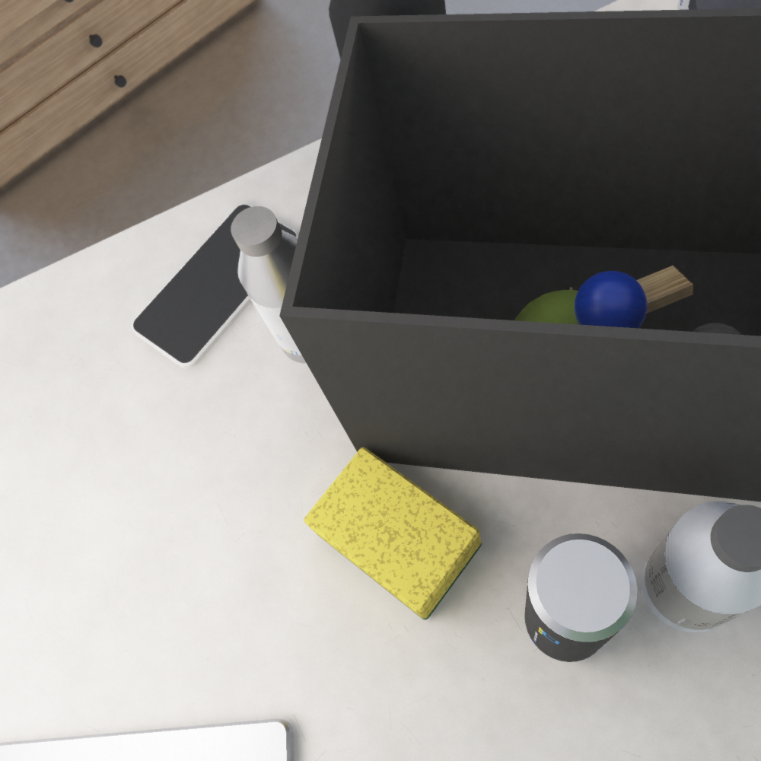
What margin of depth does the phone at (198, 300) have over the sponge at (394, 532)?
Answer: Approx. 13.8 centimeters.
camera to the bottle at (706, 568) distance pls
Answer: Approx. 38.4 centimeters.
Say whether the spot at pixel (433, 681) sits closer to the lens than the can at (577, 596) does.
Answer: No.
